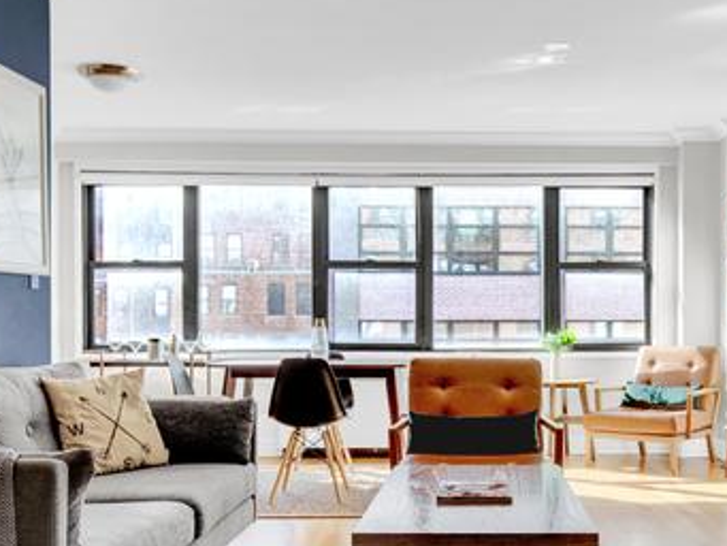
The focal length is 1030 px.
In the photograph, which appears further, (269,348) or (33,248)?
(269,348)

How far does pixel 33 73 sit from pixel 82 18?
90 cm

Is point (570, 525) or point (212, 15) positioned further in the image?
point (212, 15)

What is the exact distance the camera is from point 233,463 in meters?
4.14

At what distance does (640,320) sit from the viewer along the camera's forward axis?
25.8 ft

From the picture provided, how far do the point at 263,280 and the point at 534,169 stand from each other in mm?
2266

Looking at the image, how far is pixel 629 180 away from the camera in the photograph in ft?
25.7

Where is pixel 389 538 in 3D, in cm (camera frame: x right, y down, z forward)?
(6, 65, 251)

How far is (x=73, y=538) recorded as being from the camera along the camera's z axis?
2.60 meters

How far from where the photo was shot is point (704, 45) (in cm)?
532

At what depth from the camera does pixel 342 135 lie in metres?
7.93

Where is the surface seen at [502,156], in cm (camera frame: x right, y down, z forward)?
(107, -89, 789)

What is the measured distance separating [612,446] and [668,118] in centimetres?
249

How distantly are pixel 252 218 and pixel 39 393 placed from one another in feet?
14.8

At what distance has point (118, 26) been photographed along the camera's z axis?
538 centimetres

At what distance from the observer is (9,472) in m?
2.38

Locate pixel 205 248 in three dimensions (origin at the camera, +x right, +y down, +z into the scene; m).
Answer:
(-1.20, -0.18, 8.18)

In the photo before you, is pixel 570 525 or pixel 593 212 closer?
pixel 570 525

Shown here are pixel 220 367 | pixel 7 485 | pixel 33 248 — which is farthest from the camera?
pixel 220 367

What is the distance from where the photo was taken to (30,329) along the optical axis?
4.38 meters

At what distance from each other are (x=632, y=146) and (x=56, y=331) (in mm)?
4617

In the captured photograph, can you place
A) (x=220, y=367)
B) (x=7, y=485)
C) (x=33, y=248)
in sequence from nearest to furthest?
(x=7, y=485)
(x=33, y=248)
(x=220, y=367)

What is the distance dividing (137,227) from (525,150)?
3071 millimetres
